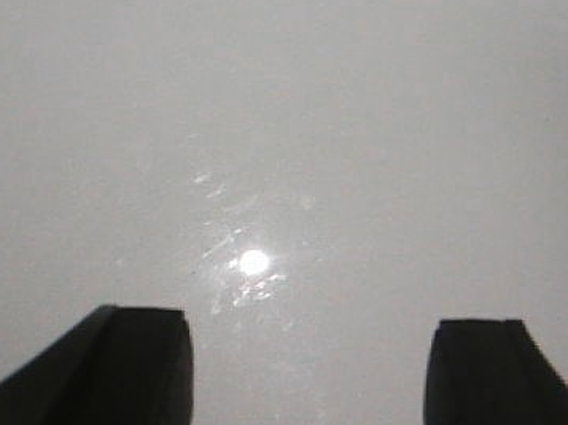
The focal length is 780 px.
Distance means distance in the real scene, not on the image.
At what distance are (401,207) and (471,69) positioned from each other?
13.0 cm

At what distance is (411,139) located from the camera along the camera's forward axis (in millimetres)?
535

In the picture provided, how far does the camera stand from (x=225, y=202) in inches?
20.68

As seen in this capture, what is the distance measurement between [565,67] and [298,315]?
0.267 m

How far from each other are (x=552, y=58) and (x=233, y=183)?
0.249 meters

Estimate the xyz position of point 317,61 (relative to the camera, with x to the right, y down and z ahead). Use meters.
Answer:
(0.025, -0.114, 0.582)

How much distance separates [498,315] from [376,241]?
89 millimetres

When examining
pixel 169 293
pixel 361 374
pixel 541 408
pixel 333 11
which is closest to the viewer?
pixel 541 408

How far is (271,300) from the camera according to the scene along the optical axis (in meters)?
0.484

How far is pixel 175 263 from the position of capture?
19.88 inches

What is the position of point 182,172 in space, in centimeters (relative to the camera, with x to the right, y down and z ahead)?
(-7.0, -2.8, 54.3)

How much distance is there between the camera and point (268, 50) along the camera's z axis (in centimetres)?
59.4

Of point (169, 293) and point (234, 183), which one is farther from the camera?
point (234, 183)

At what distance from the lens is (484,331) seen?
111mm

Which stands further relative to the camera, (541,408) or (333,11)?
(333,11)

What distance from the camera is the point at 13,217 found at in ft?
1.768

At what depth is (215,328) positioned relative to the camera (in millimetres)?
478

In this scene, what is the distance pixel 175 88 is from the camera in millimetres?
583

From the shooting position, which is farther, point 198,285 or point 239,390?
point 198,285

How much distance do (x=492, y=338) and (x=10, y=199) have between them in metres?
0.490

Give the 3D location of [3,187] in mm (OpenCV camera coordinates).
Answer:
(-194, -18, 553)

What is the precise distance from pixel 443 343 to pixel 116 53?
54.3cm

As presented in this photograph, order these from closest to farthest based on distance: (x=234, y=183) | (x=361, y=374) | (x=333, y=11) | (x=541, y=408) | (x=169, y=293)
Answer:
(x=541, y=408) < (x=361, y=374) < (x=169, y=293) < (x=234, y=183) < (x=333, y=11)
